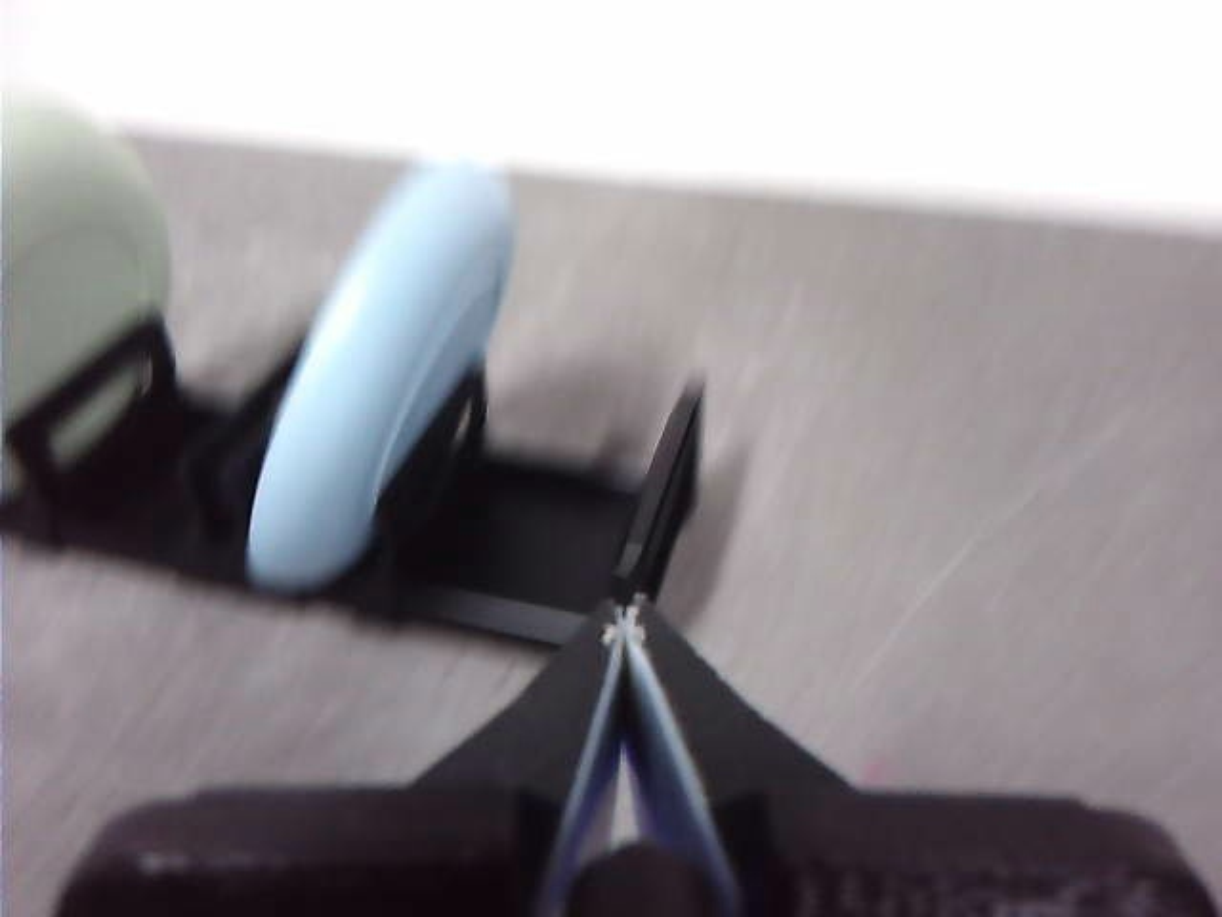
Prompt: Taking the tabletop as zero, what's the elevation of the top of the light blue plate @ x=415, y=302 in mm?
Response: Approximately 194 millimeters

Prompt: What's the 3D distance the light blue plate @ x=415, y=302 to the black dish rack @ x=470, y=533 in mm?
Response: Approximately 170 millimeters

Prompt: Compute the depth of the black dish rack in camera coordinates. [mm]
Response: Approximately 438 millimeters

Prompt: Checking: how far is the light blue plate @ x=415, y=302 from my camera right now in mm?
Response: Approximately 295 millimeters

